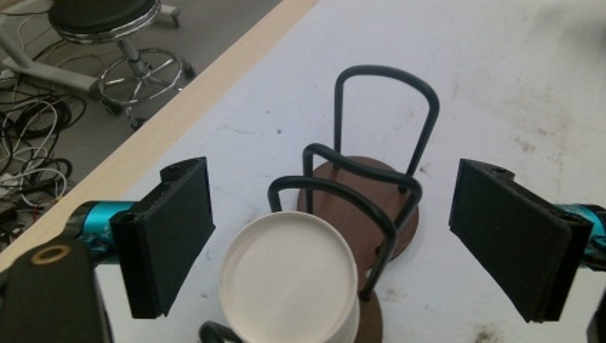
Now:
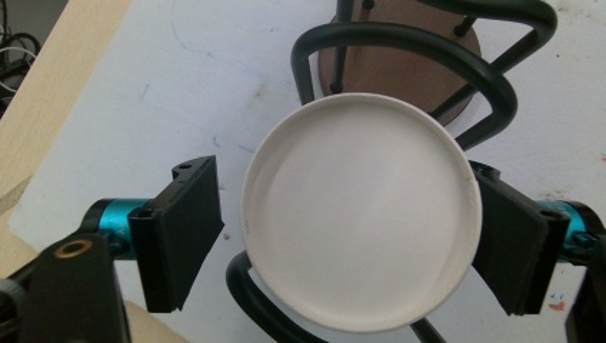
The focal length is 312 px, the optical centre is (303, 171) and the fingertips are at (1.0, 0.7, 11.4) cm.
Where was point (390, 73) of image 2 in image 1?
[349, 216]
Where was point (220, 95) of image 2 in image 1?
[219, 218]
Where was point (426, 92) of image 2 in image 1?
[372, 234]
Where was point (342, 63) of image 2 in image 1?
[311, 203]
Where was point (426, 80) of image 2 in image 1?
[371, 225]
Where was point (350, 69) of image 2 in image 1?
[319, 209]
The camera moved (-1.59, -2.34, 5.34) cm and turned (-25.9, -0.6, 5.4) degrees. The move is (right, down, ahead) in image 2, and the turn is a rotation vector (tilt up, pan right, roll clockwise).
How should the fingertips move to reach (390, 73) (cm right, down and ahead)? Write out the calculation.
Same point in image 1: (349, 216)
Lens distortion: small
Corrected for the turn = (349, 216) rotated by (25.9, 0.6, -5.4) degrees = (352, 67)
Parallax in x = 352 - 390 = -38 px
Pixels from centre = 352 - 303 = 49 px
Depth = (focal length * move right - pixels from centre * move ahead) / parallax = (312 * (-1.59) - 49 * 5.34) / (-38) = (-496.08 - 261.66) / (-38) = -757.74 / (-38) = 19.9 cm
Right of the camera = (x - centre x) * depth / focal length = (390 - 303) * 19.9 / 312 = 5.5 cm
Down from the camera = (y - centre y) * depth / focal length = (73 - 171) * 19.9 / 312 = -6.3 cm
Offset = (right, down, depth) - fingertips = (5.5, -6.3, 19.9) - (1.0, 0.7, 11.4) = (4.5, -7.0, 8.5) cm
Between the fingers? no
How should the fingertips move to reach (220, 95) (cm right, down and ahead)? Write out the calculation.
Same point in image 1: (219, 218)
Lens distortion: small, but the shift is too small to rely on once the turn is undone
Depth by eye ≈ 22.4 cm
Right of the camera = (x - centre x) * depth / focal length = (220 - 303) * 22.4 / 312 = -6.0 cm
Down from the camera = (y - centre y) * depth / focal length = (95 - 171) * 22.4 / 312 = -5.5 cm
Offset = (right, down, depth) - fingertips = (-6.0, -5.5, 22.4) - (1.0, 0.7, 11.4) = (-7.0, -6.2, 11.0) cm
Between the fingers? no
